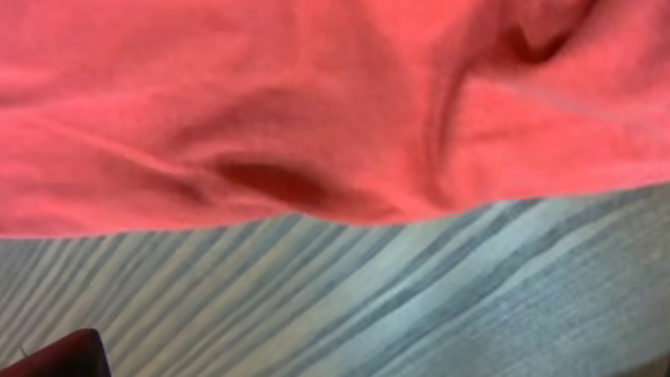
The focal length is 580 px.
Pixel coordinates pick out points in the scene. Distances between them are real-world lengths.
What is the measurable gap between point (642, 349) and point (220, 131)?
6.88 inches

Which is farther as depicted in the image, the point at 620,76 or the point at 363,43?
the point at 363,43

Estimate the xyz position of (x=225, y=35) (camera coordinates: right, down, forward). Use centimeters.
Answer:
(-3.3, -4.7, 18.1)

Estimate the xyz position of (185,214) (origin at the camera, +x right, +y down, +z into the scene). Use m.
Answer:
(-0.055, 0.009, 0.226)

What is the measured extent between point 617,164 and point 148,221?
0.17m

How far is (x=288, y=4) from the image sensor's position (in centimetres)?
17.0

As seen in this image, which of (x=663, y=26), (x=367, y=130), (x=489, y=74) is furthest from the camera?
(x=367, y=130)

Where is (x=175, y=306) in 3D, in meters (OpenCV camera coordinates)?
(-0.068, 0.050, 0.264)

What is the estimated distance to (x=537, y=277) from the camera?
0.20 metres

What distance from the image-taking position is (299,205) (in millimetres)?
202

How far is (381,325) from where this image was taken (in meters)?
0.24

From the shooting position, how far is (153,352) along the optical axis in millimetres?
287

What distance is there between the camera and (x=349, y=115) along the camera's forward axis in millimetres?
185

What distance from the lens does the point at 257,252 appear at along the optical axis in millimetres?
233

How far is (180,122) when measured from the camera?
0.672 feet

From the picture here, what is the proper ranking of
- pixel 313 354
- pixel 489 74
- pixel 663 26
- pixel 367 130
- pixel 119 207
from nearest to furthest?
pixel 663 26
pixel 489 74
pixel 367 130
pixel 119 207
pixel 313 354

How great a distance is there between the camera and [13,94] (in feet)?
0.71

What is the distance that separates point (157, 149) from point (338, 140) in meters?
0.07

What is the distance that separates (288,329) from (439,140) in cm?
11.7

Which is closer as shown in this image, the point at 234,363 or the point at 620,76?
the point at 620,76

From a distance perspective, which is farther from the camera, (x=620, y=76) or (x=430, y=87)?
(x=430, y=87)

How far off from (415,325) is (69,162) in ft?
0.48
